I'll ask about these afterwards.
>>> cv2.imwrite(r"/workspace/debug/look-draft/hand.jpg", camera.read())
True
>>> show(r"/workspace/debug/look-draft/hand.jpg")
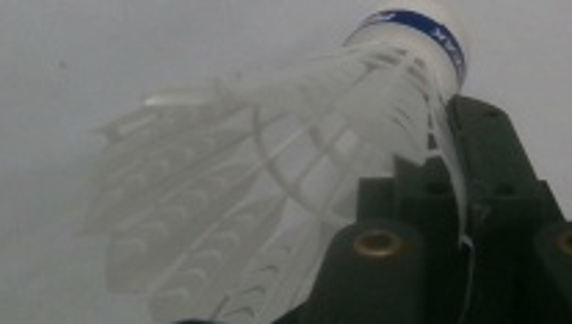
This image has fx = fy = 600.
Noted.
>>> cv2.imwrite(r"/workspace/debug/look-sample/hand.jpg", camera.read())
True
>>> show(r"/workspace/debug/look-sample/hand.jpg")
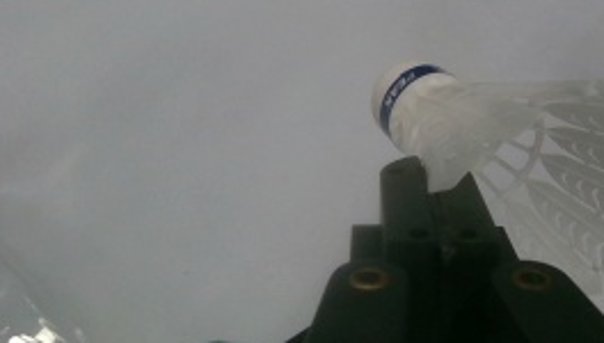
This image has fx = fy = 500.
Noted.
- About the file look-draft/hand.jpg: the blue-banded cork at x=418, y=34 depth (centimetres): 11.3
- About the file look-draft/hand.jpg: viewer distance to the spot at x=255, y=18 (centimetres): 18.2
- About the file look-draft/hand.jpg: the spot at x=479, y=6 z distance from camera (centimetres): 19.1
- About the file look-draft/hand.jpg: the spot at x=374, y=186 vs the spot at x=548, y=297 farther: spot at x=374, y=186
